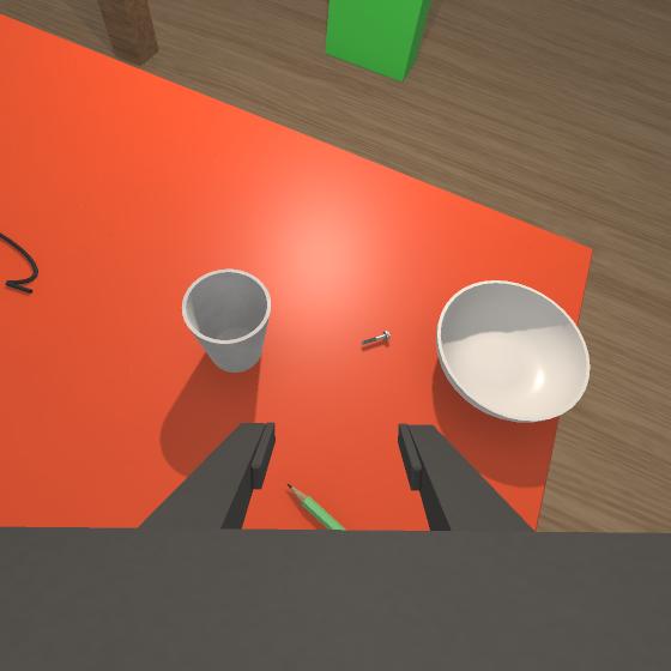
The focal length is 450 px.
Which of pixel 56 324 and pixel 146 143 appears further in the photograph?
pixel 146 143

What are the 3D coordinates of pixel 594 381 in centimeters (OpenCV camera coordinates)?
(70.3, 12.5, 122.3)

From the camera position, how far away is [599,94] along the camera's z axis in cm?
185.6

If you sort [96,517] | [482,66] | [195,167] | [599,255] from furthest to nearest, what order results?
[482,66] > [599,255] > [195,167] > [96,517]

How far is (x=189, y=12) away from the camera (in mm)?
1822

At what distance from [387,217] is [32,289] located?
366 mm

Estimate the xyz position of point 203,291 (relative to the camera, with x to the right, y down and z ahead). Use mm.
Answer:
(-107, -35, 365)

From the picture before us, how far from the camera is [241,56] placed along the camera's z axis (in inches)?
67.83

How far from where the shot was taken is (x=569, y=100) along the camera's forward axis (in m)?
1.815

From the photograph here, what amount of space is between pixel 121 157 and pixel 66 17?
176.4cm

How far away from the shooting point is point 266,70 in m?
1.701

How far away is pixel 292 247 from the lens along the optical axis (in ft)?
1.570

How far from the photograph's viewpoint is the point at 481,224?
0.522 meters

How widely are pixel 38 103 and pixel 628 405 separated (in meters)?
1.392

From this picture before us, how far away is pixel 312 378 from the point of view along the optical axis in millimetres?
412

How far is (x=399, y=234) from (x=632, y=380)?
3.513 feet

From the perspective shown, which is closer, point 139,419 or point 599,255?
point 139,419
